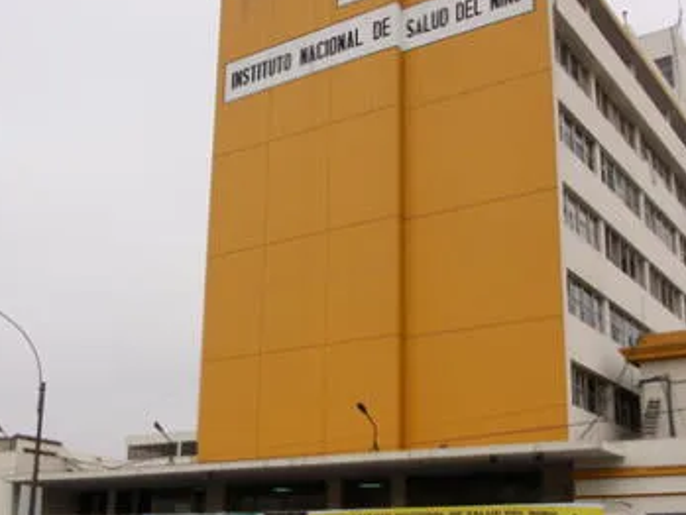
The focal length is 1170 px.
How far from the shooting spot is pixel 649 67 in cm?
5371

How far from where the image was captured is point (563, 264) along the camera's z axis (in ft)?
126

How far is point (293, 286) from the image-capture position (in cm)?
4442

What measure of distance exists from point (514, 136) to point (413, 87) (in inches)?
205

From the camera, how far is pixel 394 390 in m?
40.2

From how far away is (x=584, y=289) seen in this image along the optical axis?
41.1 m

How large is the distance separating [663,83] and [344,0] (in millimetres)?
17285

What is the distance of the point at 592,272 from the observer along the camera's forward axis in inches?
1635

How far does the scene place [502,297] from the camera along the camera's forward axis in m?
39.3

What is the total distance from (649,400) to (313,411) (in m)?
11.7

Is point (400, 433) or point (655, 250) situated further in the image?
point (655, 250)

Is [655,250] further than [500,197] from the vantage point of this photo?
Yes

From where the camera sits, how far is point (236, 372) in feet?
148

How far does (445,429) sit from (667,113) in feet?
81.8

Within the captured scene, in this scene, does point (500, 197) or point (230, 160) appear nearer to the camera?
point (500, 197)

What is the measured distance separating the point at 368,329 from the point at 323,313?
230 cm

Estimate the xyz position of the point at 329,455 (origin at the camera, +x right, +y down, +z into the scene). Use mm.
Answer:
(-475, 6785, 40047)

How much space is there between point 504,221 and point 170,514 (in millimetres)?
16663

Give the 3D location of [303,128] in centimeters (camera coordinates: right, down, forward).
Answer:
(-156, -511, 4633)

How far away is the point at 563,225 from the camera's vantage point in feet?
129

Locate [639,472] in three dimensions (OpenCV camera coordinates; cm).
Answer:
(861, 625, 3419)
